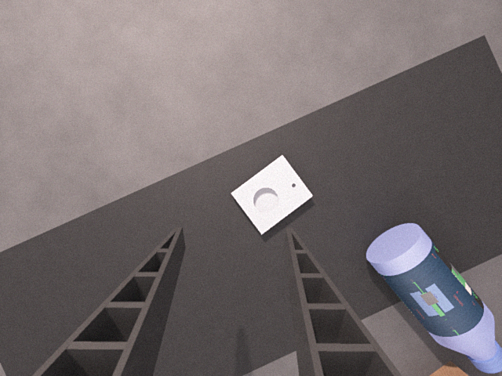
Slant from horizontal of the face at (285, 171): 0°
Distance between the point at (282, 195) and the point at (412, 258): 127 mm
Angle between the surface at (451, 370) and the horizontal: 90°
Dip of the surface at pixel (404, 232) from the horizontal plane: 90°
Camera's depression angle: 89°
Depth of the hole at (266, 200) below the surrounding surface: 8 mm
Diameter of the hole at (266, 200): 26 mm
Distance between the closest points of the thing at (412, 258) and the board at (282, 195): 81 mm
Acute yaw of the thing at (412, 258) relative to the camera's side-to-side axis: 50°
